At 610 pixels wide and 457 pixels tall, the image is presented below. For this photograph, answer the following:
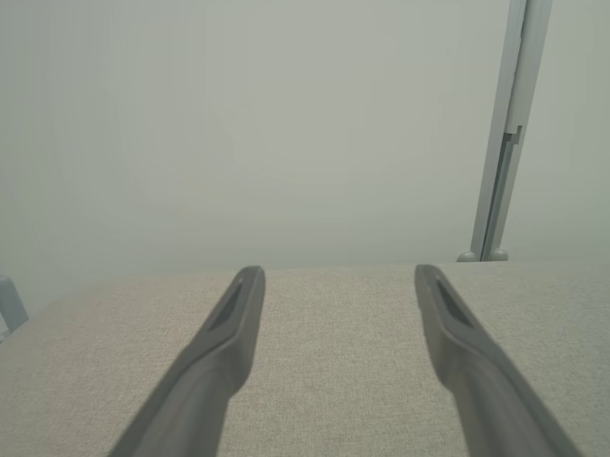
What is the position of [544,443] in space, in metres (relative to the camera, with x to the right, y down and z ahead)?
(0.037, 0.034, 0.052)

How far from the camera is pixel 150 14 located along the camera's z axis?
0.629 meters

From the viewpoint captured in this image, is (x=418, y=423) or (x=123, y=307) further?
(x=123, y=307)

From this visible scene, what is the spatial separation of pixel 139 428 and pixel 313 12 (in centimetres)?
68.8

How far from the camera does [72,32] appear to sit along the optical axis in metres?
0.637

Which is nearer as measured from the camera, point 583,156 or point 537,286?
point 537,286

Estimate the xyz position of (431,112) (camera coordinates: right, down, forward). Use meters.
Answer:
(0.236, -0.216, 0.682)

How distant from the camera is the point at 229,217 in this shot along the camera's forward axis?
74.9 centimetres

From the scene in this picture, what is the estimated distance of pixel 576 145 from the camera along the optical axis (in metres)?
0.695

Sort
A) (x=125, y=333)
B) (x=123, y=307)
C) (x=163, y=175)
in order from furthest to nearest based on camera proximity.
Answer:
(x=163, y=175) > (x=123, y=307) > (x=125, y=333)

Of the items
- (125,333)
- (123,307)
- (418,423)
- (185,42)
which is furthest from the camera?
(185,42)

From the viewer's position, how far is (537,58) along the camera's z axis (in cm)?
64.6

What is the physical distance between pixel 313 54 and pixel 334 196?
0.827 feet

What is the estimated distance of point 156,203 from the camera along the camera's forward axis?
2.420ft

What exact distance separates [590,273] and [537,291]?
0.355ft

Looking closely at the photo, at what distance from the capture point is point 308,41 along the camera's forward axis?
644 mm

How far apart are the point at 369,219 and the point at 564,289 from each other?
1.323 feet

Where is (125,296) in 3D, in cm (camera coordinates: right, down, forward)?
(-21.3, 8.1, 46.5)

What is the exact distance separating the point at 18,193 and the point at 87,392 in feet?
1.884

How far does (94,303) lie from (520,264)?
1.763 ft

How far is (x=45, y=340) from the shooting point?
0.393 metres

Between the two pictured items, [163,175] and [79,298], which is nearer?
[79,298]

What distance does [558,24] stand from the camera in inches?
24.57
